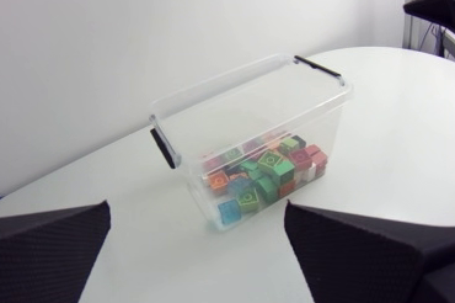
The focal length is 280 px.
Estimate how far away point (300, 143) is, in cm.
38.0
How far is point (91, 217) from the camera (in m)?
0.088
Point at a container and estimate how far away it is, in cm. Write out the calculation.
Location: (245, 128)
Edge pixels: (230, 72), (294, 190)
Size in the image = √((294 - 230)² + (190 - 72)²) = 134 px
True size ≈ 23.0 cm
Depth = focal length · true size / size in the image = 280 · 23.0 / 134 = 48.1 cm
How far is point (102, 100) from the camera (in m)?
0.659
